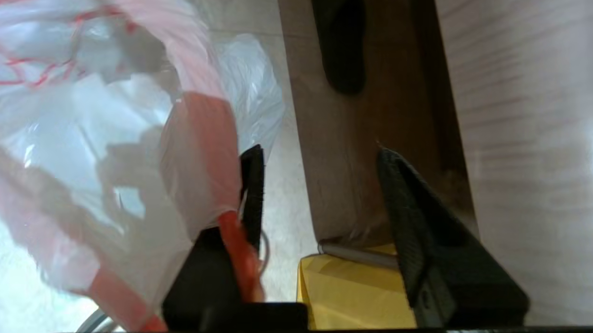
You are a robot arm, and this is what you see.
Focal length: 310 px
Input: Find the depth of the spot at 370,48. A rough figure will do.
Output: 60 centimetres
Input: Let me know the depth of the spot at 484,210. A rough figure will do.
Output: 18 centimetres
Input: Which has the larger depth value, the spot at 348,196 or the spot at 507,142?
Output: the spot at 348,196
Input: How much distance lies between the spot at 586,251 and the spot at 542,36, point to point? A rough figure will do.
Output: 11 centimetres
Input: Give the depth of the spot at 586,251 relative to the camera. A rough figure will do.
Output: 15 centimetres
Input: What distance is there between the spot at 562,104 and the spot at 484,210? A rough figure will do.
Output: 7 centimetres
